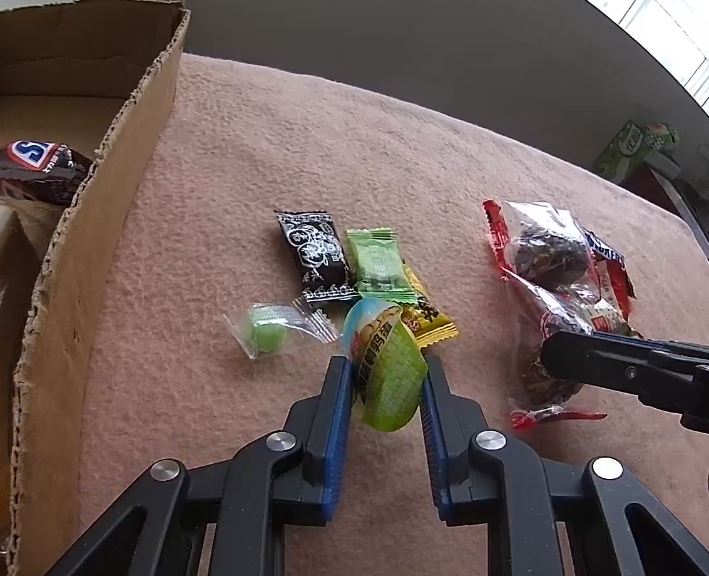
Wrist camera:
### camera to the jelly cup near 387,379 distance pls
A) 10.7 centimeters B) 7.3 centimeters
A

### Farther one, point 66,243 or point 369,336?
A) point 66,243 B) point 369,336
B

### How long would a straight line from point 223,347 to the jelly cup near 387,379 be?
A) 11.4 centimeters B) 20.7 centimeters C) 37.9 centimeters D) 6.2 centimeters
D

### How far does point 497,476 lie from the point of view of this shot?
A) 7.0 centimeters B) 26.5 centimeters C) 51.6 centimeters D) 13.6 centimeters
A

### Give the depth of point 223,347 relative to the camera.
A) 13.3 centimeters B) 56.3 centimeters C) 27.3 centimeters
A

